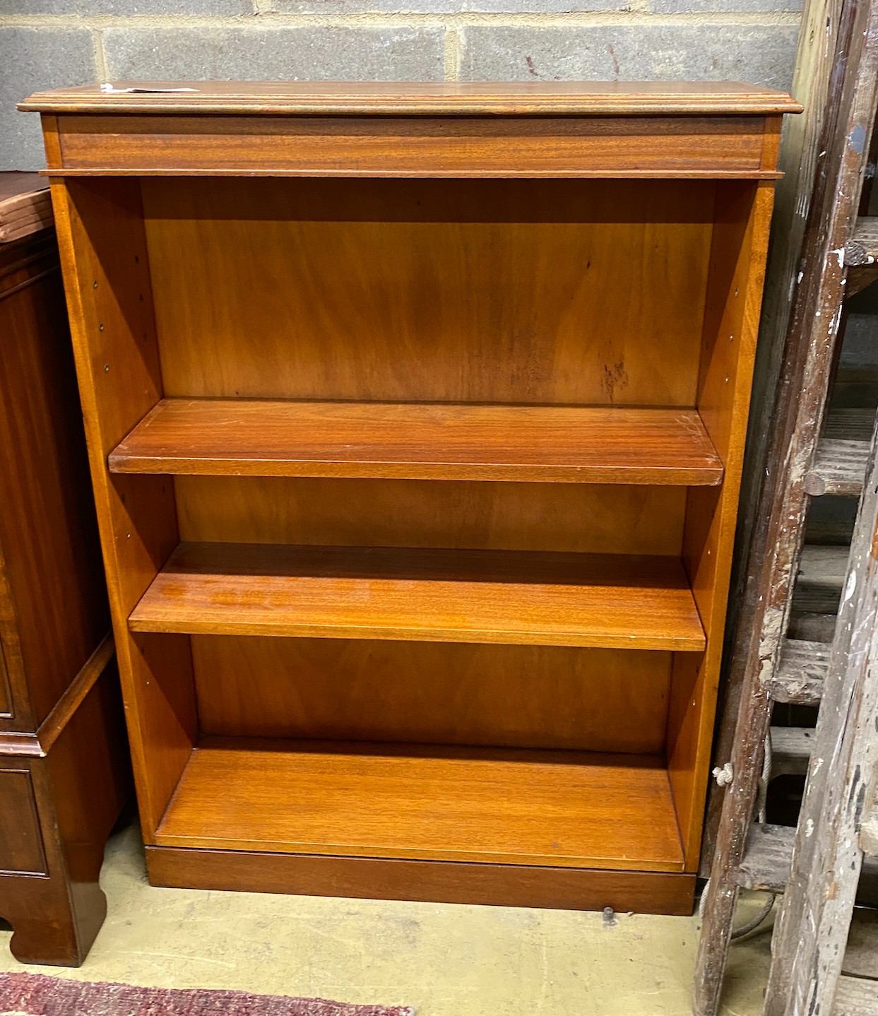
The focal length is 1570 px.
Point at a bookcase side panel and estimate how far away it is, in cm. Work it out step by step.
Position in the image: (718, 502)
Endpoints: (688, 867), (744, 187)
Apparent size = sqrt((744 - 688)**2 + (867 - 187)**2) = 682 px
True size ~ 83.2 cm
Depth = focal length * true size / apparent size = 1570 * 83.2 / 682 = 191.5 cm
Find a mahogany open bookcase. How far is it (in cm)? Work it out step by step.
Position in the image: (418, 473)
Endpoints: (393, 88), (448, 899)
Apparent size = sqrt((448 - 393)**2 + (899 - 88)**2) = 813 px
True size ~ 105.5 cm
Depth = focal length * true size / apparent size = 1570 * 105.5 / 813 = 203.7 cm
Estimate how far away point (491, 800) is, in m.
2.181
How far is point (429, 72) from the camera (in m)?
1.988
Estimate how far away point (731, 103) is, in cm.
168.7
